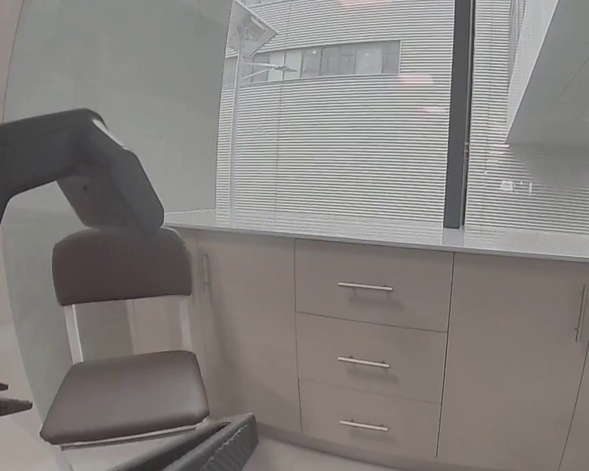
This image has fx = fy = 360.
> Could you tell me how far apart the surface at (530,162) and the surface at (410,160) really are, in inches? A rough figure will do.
around 19 in
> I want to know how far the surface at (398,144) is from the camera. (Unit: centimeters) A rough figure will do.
around 140 cm
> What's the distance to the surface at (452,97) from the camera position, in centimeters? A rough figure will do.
around 117 cm
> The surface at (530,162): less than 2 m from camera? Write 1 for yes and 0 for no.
1
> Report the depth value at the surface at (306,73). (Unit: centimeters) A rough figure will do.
around 159 cm
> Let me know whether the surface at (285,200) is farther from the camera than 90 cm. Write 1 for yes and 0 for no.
1
